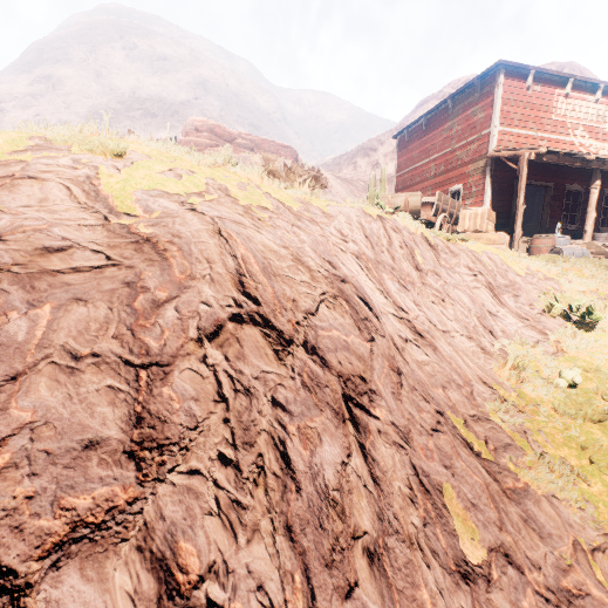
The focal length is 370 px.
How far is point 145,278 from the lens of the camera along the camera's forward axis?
2.12 meters

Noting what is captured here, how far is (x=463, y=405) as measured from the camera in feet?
11.4

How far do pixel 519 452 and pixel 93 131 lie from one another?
5466 millimetres

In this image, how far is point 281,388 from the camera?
1948mm

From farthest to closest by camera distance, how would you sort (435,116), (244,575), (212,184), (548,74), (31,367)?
1. (435,116)
2. (548,74)
3. (212,184)
4. (31,367)
5. (244,575)

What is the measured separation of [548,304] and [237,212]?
5855 mm

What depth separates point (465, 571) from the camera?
1835mm

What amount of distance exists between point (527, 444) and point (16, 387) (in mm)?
3650

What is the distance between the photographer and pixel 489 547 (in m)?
2.01

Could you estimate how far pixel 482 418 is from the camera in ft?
11.0

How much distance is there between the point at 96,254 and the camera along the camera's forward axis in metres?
2.29

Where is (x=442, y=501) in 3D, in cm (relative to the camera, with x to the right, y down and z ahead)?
(81, 117, 210)

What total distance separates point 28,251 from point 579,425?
490 cm

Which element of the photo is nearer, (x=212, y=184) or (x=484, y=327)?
(x=212, y=184)

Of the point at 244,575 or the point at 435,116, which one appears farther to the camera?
the point at 435,116

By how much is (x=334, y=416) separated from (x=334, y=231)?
11.4 ft

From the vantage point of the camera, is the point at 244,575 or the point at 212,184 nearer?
the point at 244,575

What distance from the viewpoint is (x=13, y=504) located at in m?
1.12

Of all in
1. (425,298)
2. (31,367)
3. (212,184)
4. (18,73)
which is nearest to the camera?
(31,367)

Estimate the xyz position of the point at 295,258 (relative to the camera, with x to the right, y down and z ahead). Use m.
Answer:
(-0.06, -0.38, 3.26)

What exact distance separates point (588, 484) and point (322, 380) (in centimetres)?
260

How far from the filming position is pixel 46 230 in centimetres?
239

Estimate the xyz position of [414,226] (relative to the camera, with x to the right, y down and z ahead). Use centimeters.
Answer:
(195, -134, 662)
